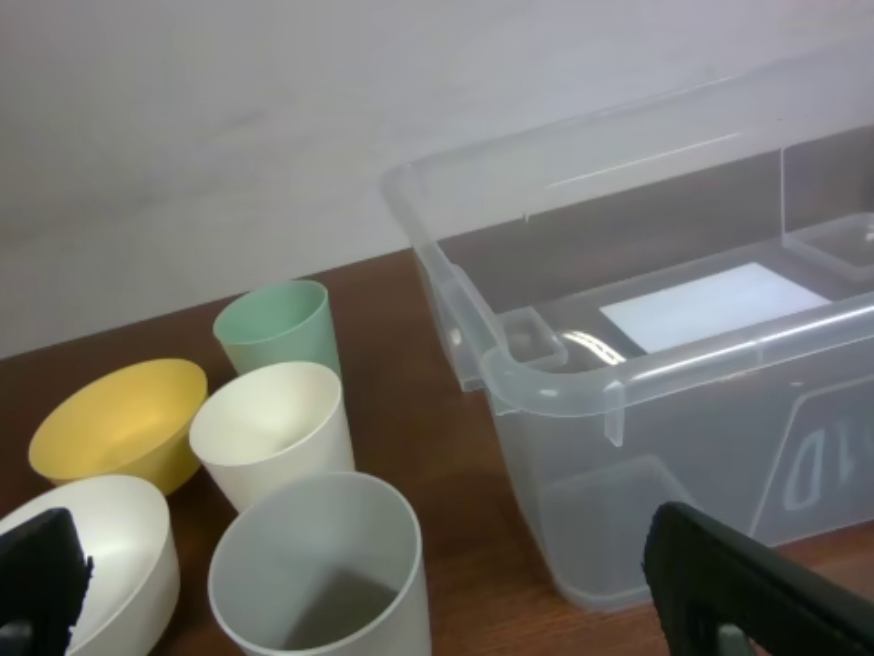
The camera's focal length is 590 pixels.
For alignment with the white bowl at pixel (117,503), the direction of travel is left.
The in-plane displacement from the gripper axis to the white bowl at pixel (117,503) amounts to 14.1 cm left and 15.8 cm down.
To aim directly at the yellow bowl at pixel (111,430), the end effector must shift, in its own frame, down.
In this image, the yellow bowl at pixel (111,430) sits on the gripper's left.
